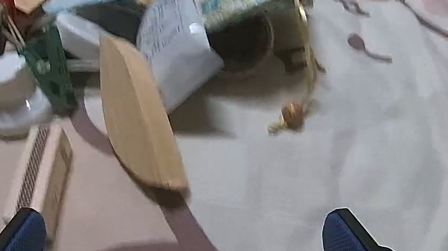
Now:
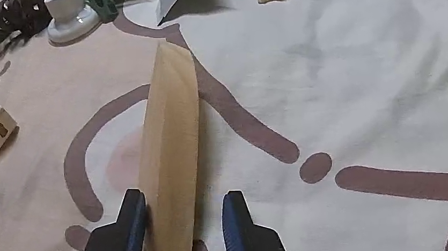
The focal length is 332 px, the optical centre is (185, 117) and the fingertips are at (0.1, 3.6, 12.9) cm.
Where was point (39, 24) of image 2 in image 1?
out of view
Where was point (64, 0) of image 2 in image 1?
[8, 85]
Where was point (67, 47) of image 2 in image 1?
[10, 147]
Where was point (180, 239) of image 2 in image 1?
out of view
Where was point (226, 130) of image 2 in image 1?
out of view
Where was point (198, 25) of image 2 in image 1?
[190, 157]
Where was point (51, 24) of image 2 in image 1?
out of view
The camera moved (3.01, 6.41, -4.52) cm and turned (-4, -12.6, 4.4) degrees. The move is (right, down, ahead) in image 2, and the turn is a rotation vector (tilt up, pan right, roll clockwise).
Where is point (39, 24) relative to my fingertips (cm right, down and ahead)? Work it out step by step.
Same point in image 1: out of view, so can't triangulate
Depth ≈ 28.7 cm
Right of the camera ≈ -13.9 cm
Down from the camera ≈ -8.9 cm
Offset = (right, down, depth) − fingertips = (-13.9, -8.9, 28.7) − (0.1, 3.6, 12.9) = (-14.0, -12.5, 15.8) cm
Between the fingers? no
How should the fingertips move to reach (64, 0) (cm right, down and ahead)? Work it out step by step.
Same point in image 1: (8, 85)
Lens distortion: too large to triangulate
Depth ≈ 23.0 cm
Right of the camera ≈ -9.2 cm
Down from the camera ≈ -9.0 cm
Offset = (right, down, depth) − fingertips = (-9.2, -9.0, 23.0) − (0.1, 3.6, 12.9) = (-9.3, -12.6, 10.1) cm
Between the fingers? no
